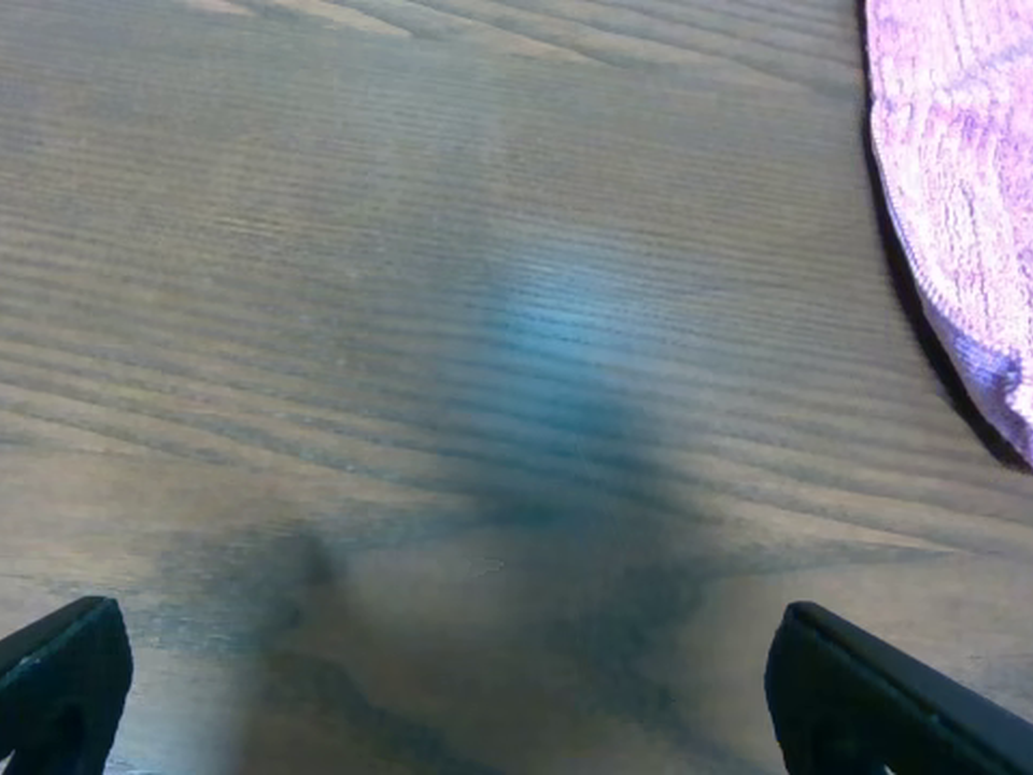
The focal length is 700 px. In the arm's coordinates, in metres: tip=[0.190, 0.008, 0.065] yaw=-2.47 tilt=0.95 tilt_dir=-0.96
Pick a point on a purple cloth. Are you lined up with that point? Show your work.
Purple cloth: pixel (999, 72)
Going straight down, the gripper lands at: (408, 686)
Gap right in the picture ~ 0.238 m
Gap up in the picture ~ 0.239 m
Picture right, in the arm's axes = (cos(yaw), sin(yaw)) = (cos(-2.47), sin(-2.47)) = (-0.783, -0.622)
Picture up, in the arm's axes = (-sin(yaw), cos(yaw)) = (0.622, -0.783)
Move = gap right * picture right + gap up * picture up = 0.238 * (-0.783, -0.622) + 0.239 * (0.622, -0.783) = (-0.038, -0.335) m
Target = tip + move = (0.190, 0.008) + (-0.038, -0.335) = (0.152, -0.327) m
Length of the move = sqrt((-0.038)**2 + (-0.335)**2) = 0.337 m
Lined up (within 0.02 m)? 0.337 >= 0.02, so no
